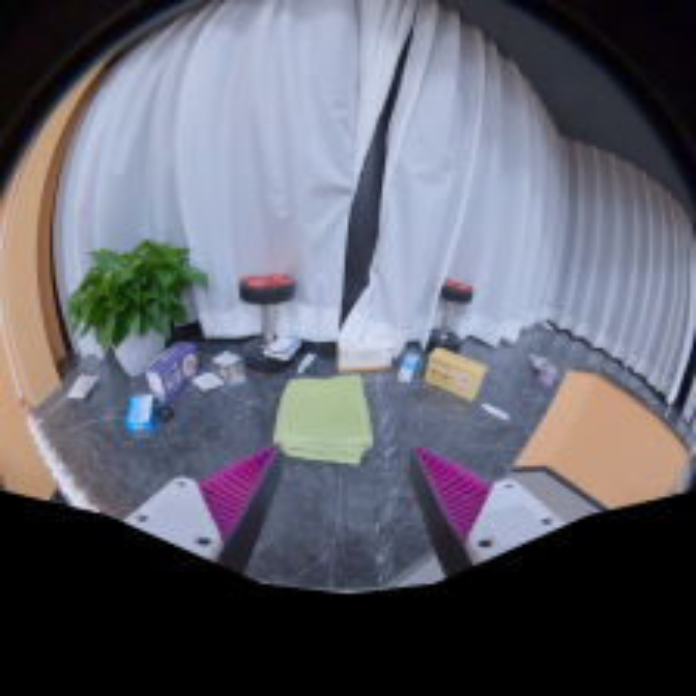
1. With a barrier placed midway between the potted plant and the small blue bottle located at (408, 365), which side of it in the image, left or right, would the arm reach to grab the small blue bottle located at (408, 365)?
right
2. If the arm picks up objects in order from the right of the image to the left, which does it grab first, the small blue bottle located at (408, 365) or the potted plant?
the small blue bottle
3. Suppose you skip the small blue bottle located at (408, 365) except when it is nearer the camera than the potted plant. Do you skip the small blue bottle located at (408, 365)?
yes
